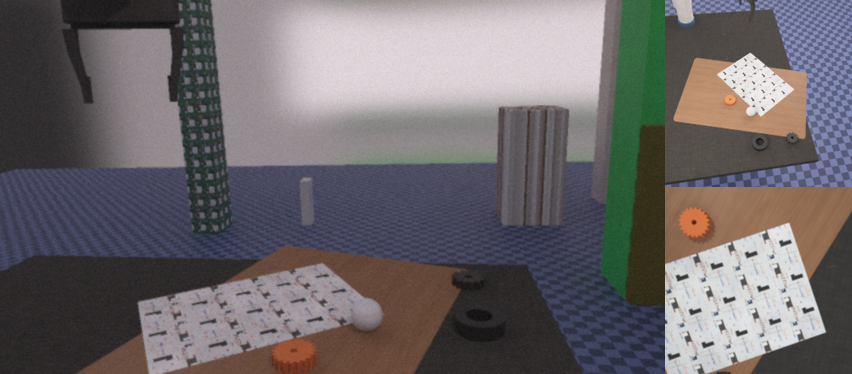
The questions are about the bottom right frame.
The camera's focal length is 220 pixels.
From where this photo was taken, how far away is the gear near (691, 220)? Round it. Estimated at 42 cm.
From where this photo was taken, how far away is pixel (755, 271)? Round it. Estimated at 41 cm.
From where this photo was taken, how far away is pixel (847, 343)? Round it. Estimated at 39 cm.
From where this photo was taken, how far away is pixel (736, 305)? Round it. Estimated at 42 cm.
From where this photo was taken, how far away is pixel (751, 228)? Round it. Estimated at 41 cm.
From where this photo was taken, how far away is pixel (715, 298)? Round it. Estimated at 43 cm.
